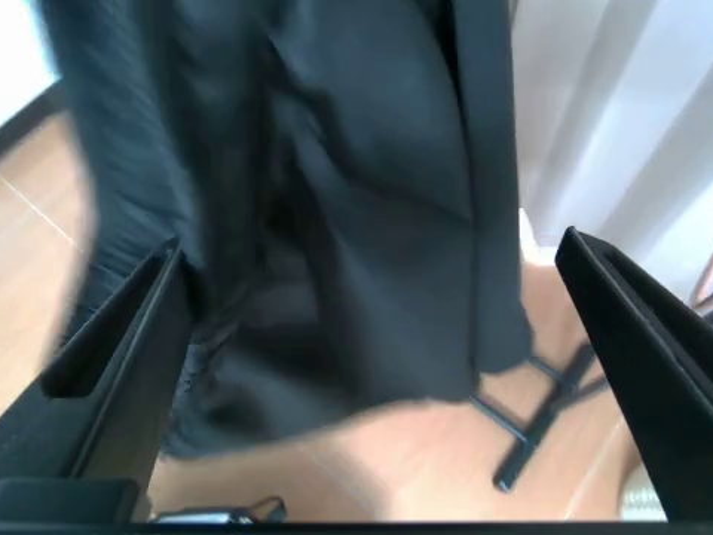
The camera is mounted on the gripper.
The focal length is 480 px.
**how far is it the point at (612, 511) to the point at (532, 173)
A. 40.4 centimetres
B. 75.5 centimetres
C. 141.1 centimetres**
B

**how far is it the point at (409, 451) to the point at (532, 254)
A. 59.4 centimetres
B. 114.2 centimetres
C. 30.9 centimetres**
A

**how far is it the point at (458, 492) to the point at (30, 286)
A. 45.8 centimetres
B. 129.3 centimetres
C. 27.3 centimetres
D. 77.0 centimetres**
B

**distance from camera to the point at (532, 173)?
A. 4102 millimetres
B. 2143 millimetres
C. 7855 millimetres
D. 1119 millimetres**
D

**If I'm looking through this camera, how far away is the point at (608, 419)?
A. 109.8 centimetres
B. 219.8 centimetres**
A

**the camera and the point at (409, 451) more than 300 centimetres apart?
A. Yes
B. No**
B

